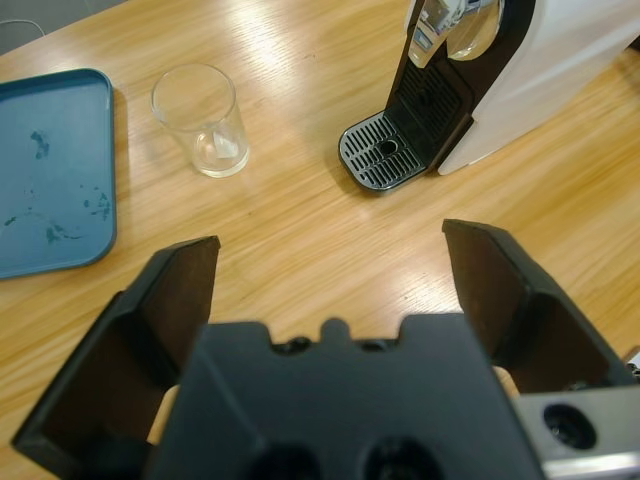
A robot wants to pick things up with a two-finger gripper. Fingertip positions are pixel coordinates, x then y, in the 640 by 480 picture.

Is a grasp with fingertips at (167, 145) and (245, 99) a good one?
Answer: Yes

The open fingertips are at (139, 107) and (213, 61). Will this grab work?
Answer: No

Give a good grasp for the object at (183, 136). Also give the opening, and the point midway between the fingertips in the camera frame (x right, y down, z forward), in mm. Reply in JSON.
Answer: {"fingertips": [[155, 131], [245, 97]], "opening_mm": 90, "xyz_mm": [-119, -138, 281]}

